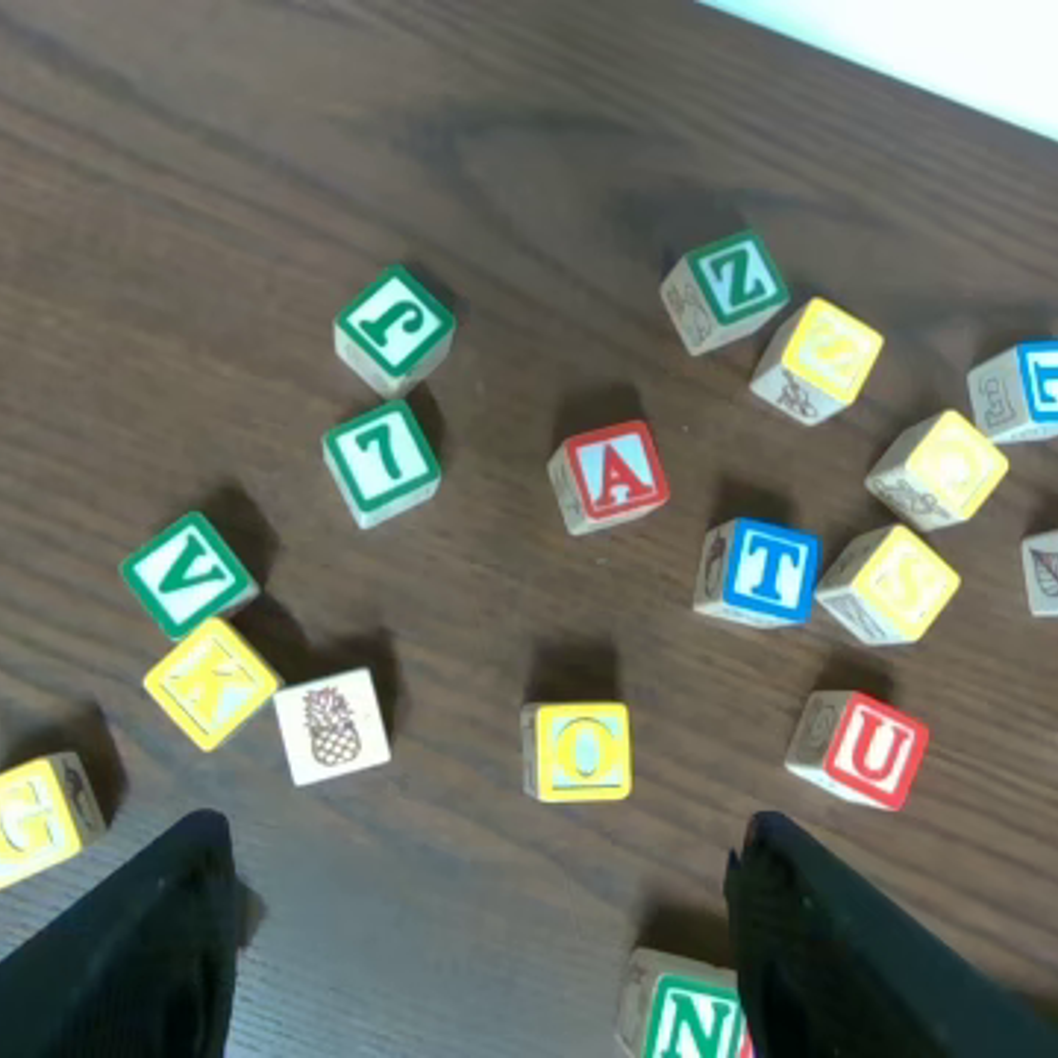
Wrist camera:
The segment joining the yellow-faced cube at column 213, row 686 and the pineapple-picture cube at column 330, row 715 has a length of 37 mm.
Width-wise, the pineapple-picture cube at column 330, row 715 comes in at 31 mm.
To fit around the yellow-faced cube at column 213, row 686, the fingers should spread 30 mm.
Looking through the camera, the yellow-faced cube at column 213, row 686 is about 291 mm away.
